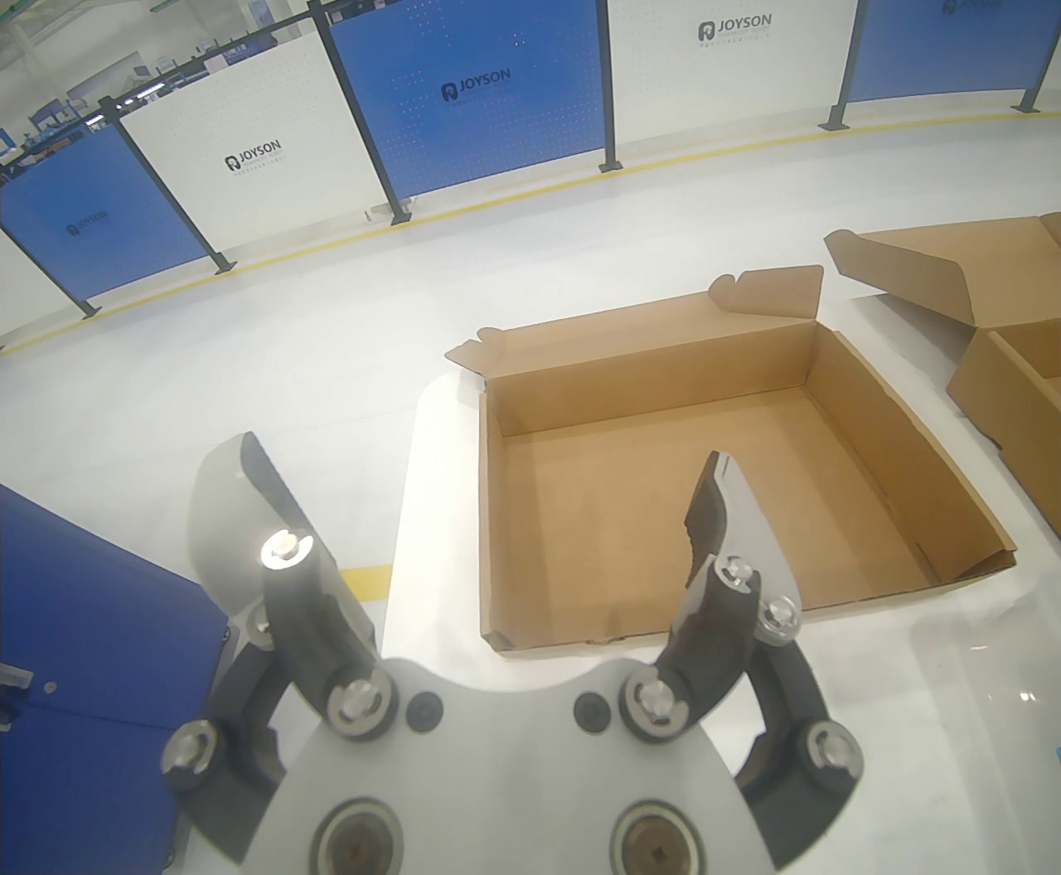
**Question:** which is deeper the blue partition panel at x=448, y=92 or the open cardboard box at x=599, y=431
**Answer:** The blue partition panel.

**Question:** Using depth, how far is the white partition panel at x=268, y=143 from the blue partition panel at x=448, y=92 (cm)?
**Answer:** approx 125.9 centimetres

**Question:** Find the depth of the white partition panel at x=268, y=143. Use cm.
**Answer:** Around 251.5 centimetres.

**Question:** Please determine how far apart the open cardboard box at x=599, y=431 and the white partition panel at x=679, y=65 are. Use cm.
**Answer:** It's about 306.3 centimetres.

